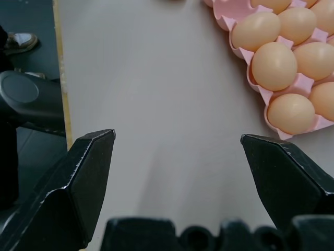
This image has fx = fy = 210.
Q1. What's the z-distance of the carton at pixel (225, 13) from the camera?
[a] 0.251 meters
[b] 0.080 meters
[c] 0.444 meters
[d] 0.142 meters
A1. a

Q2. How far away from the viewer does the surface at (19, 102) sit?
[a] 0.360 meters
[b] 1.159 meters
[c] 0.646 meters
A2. a

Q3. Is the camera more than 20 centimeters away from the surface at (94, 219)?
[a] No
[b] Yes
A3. a

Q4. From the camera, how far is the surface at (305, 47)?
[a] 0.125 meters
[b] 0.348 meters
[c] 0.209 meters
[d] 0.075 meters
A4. c

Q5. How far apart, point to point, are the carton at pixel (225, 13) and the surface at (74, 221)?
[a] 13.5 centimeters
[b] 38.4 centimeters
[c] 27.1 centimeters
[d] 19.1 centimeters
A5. c

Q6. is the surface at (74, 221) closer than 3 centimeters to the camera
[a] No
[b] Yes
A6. a

